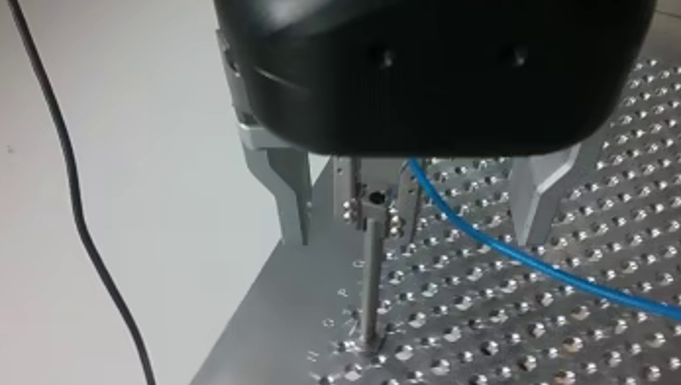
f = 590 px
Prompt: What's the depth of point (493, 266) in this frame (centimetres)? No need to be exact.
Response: That's 34 cm.

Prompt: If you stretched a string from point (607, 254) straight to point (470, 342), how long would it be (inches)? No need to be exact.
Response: It comes to 4 in.

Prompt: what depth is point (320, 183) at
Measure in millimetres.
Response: Its depth is about 376 mm.

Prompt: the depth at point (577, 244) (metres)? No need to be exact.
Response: Roughly 0.35 m from the viewpoint.

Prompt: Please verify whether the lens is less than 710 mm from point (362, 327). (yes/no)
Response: Yes

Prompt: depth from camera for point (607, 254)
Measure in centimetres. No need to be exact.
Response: 34 cm or so.

